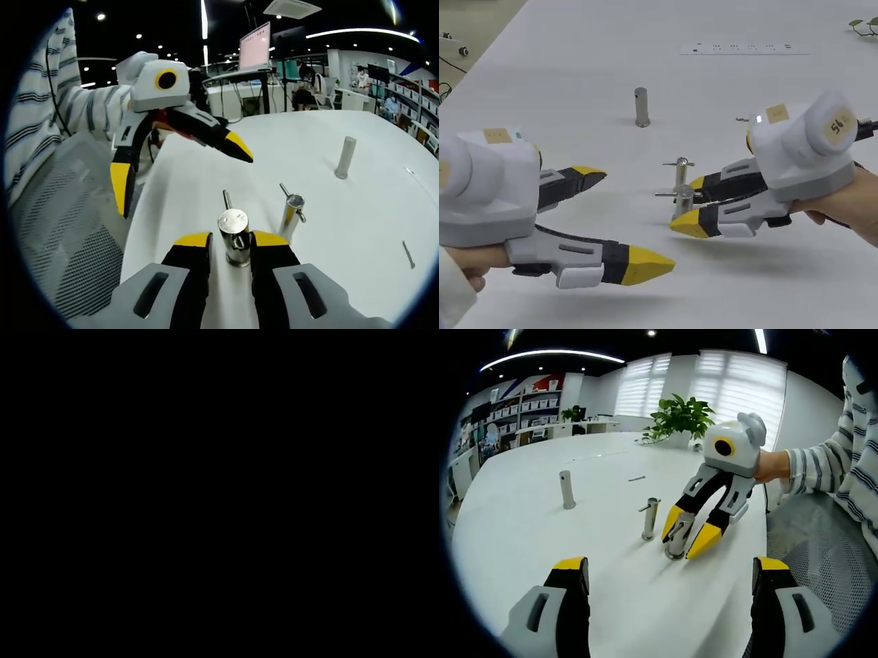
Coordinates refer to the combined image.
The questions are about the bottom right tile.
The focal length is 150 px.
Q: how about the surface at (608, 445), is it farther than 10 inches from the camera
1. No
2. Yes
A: 2.
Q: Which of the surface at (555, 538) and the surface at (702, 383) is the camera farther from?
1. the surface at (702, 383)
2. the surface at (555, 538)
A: 1.
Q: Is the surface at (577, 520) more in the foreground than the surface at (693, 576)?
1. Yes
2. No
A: 2.
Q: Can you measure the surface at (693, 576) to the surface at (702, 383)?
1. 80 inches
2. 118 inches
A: 2.
